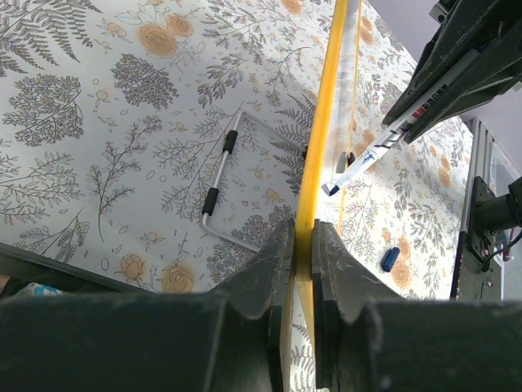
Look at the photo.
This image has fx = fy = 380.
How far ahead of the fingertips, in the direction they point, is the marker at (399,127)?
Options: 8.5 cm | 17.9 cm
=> 8.5 cm
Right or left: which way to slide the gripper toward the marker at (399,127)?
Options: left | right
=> right
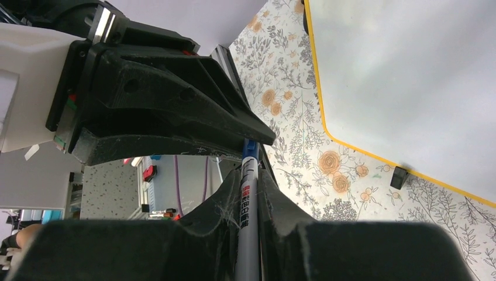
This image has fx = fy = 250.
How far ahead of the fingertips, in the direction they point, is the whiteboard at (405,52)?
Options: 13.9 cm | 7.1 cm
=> 13.9 cm
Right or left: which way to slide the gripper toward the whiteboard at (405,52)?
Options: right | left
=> right
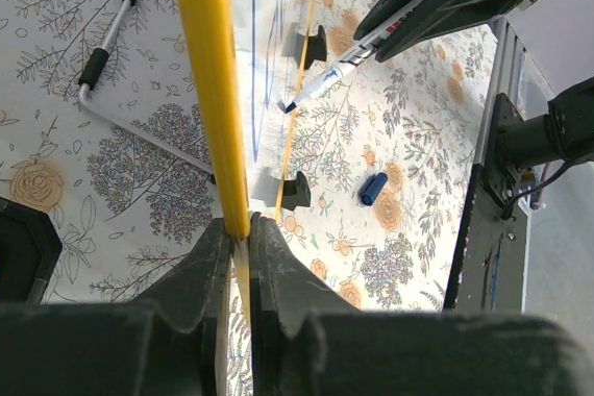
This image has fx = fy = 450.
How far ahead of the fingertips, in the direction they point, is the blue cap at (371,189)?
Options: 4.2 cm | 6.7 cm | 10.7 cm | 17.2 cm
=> 17.2 cm
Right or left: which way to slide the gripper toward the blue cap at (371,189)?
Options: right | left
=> right
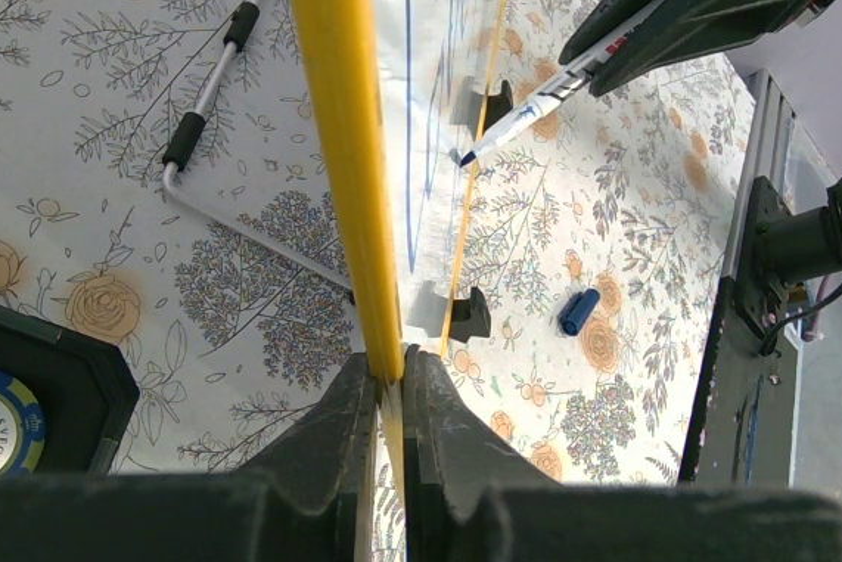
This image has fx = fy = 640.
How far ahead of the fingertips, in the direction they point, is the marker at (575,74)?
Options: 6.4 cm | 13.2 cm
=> 13.2 cm
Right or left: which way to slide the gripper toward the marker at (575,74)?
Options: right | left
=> right
